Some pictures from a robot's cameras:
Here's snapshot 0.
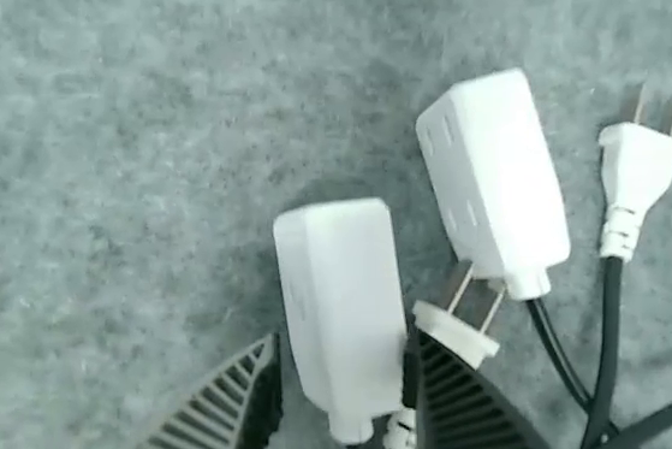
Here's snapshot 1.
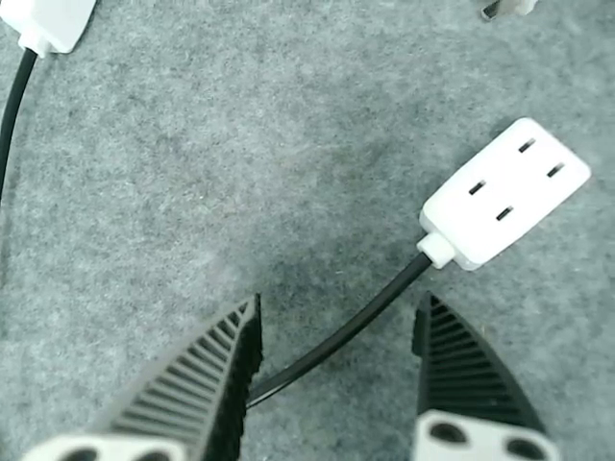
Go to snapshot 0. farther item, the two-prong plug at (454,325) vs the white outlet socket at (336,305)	two-prong plug
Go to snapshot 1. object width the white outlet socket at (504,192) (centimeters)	3.0
